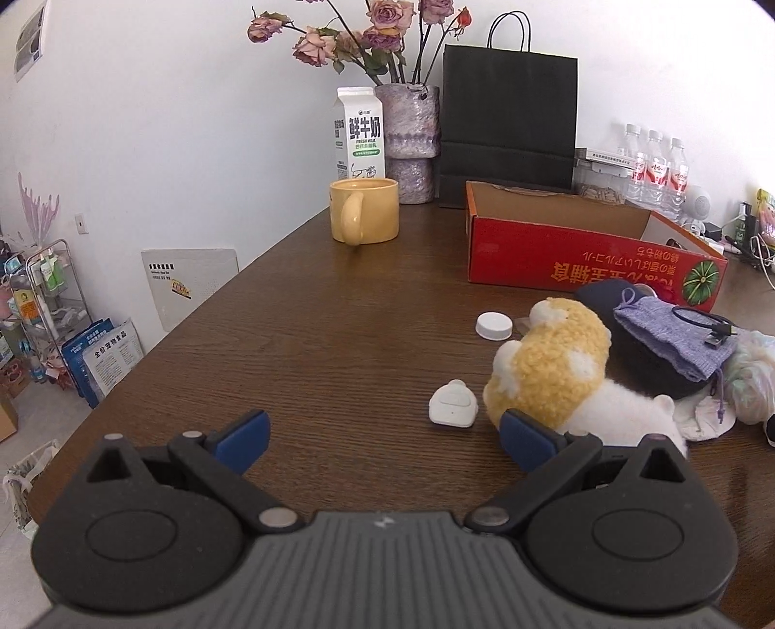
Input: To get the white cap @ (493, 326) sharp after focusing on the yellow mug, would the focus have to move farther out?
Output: no
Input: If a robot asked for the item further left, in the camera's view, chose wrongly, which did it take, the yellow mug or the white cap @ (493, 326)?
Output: the white cap
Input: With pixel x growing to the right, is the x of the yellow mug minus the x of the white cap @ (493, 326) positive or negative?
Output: negative
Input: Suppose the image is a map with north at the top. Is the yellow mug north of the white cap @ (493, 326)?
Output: yes
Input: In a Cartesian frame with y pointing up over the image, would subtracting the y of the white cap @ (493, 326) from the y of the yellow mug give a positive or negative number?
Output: positive
